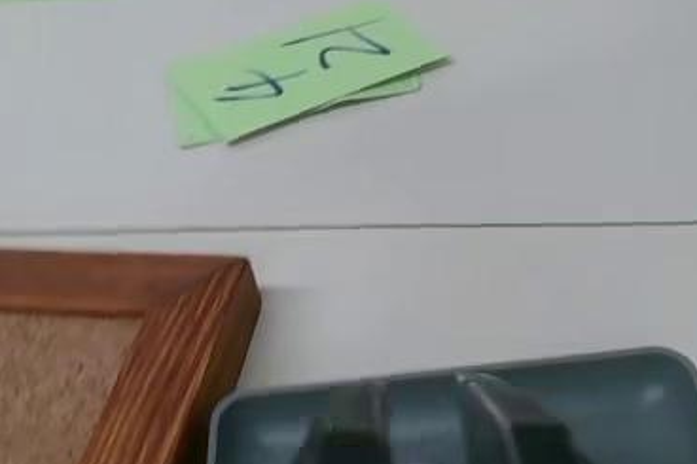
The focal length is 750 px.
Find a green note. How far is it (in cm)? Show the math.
Location: (260, 84)
Edge pixels: (193, 105), (417, 30)
Size in the image = sqrt((417 - 193)^2 + (105 - 30)^2) = 236 px
Physical size ≈ 8.1 cm
Depth = focal length * physical size / size in the image = 750 * 8.1 / 236 = 25.7 cm
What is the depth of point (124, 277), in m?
0.169
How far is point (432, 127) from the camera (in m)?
0.219
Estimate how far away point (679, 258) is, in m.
0.175
